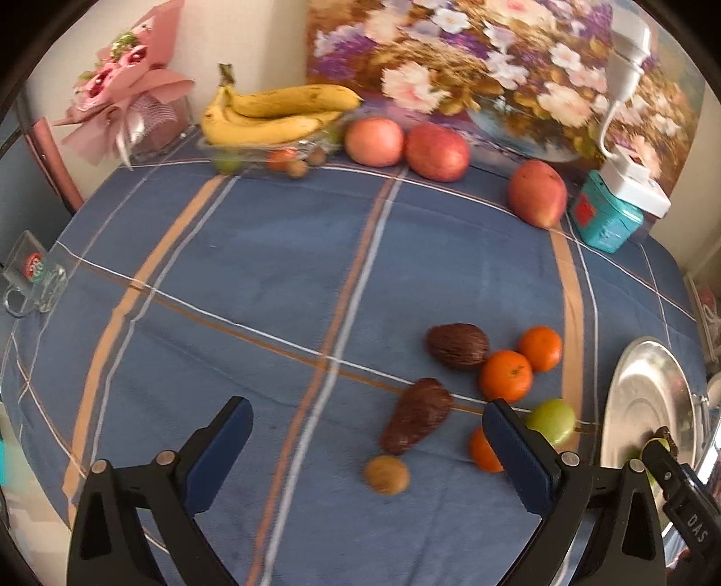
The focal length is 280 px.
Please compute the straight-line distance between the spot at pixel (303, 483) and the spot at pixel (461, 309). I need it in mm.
174mm
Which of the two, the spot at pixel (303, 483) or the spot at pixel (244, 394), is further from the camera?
The spot at pixel (244, 394)
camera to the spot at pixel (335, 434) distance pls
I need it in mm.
168mm
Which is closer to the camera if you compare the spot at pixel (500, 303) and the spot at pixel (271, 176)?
The spot at pixel (500, 303)
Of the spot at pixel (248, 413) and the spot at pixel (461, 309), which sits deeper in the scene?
The spot at pixel (461, 309)
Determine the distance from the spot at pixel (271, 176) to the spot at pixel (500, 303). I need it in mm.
283mm
